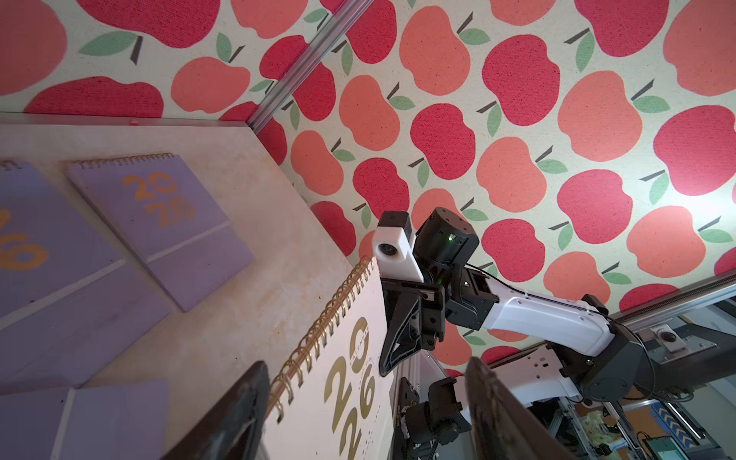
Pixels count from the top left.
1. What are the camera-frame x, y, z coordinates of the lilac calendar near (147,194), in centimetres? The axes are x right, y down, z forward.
-30.8, -4.1, 36.6
